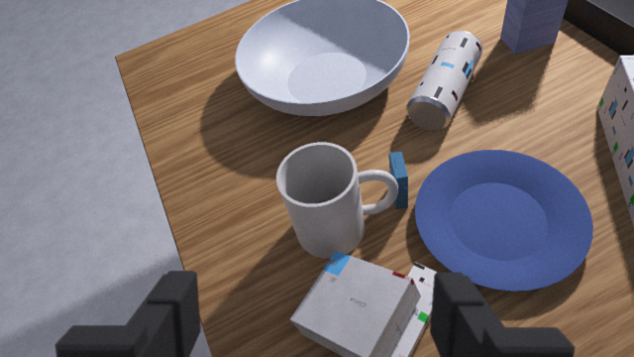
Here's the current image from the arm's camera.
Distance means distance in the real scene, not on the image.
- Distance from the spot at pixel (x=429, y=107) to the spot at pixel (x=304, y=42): 248 millimetres
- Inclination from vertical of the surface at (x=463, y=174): 70 degrees
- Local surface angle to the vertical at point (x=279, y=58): 60 degrees
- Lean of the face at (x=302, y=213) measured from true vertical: 0 degrees
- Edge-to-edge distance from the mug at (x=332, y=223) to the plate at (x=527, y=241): 26 millimetres
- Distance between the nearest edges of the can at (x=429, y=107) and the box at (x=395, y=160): 81 millimetres
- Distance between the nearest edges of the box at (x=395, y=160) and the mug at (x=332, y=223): 5 millimetres
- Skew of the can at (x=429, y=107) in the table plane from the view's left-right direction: 62 degrees
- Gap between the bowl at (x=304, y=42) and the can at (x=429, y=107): 27 millimetres
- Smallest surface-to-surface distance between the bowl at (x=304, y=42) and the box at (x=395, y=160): 92 millimetres
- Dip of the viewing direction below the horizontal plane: 51 degrees
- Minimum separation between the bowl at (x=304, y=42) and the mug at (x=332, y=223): 92 millimetres
